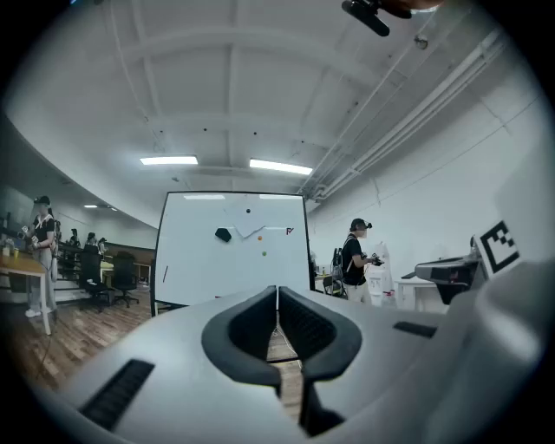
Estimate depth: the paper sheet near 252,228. approximately 38.5 in
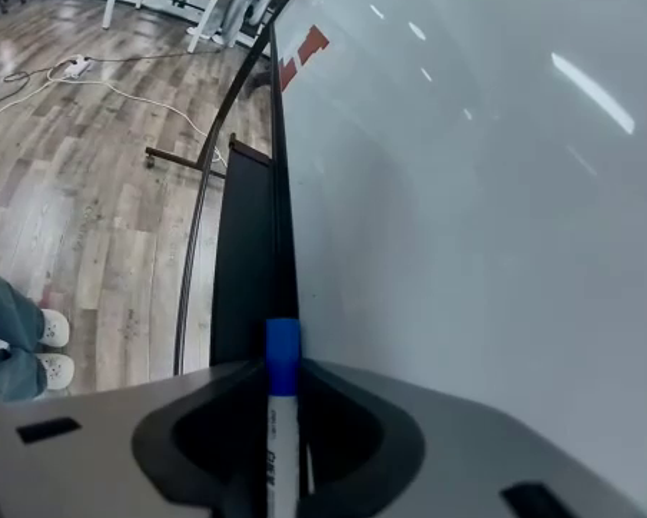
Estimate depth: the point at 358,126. approximately 4.9 in
